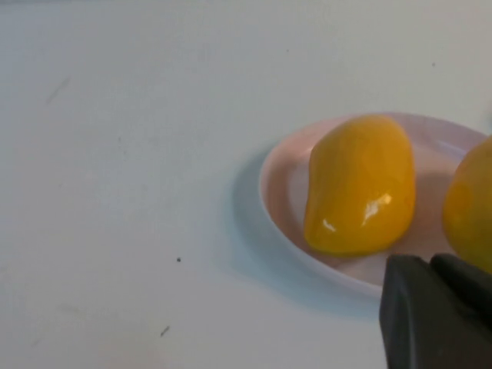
Prompt: If someone blew on the fruit at (361, 197) from the side facing away from the middle of the photo, which way would it drift in the image, left or right?
Response: Left.

Prompt: If the photo were rotated 180 degrees, which side would the fruit at (361, 197) end up on, left or right?
Response: Left.

